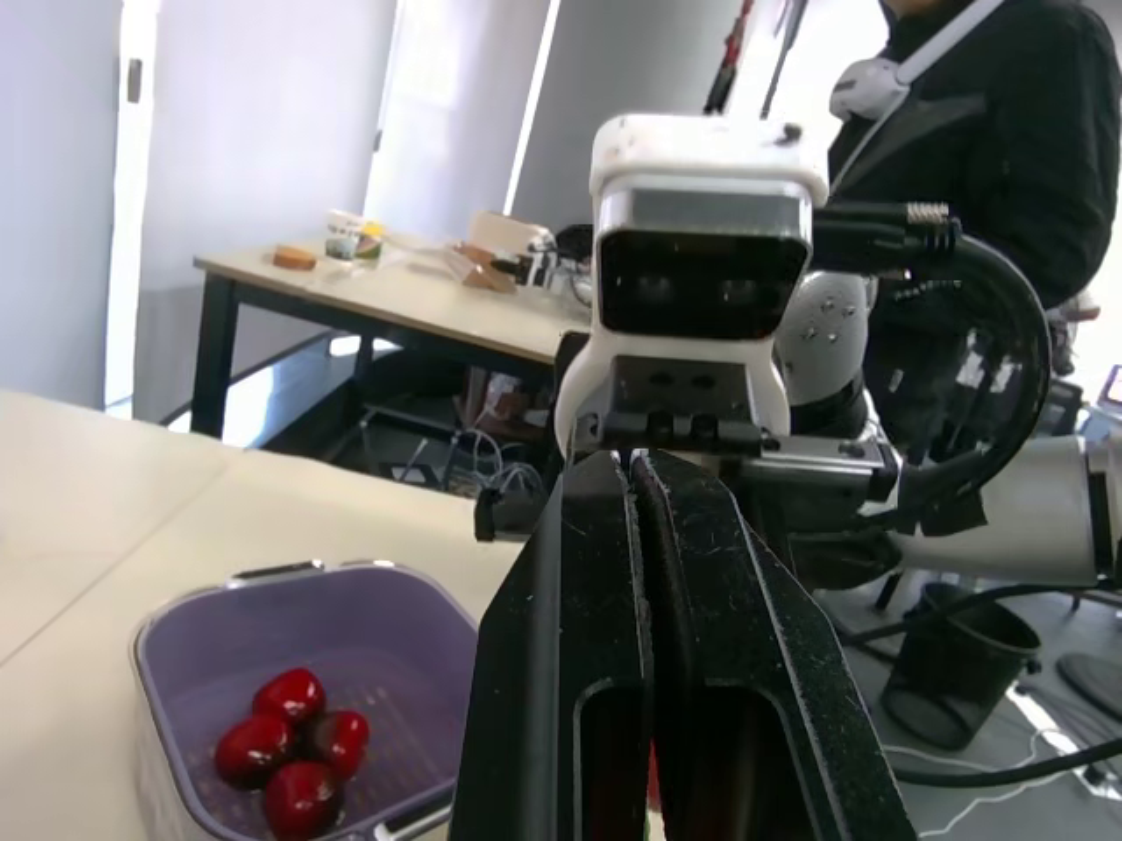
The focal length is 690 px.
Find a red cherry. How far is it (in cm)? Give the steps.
Location: (255, 745)
Edge pixels: (233, 729), (273, 770)
Apparent span = √((273 − 233)² + (770 − 729)²) = 57 px
Real span ≈ 2.5 cm
Depth = focal length × real span ÷ apparent span = 690 × 2.5 ÷ 57 = 30.3 cm
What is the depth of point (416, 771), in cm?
32.7
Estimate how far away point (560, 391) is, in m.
0.185
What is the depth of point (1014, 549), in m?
0.282
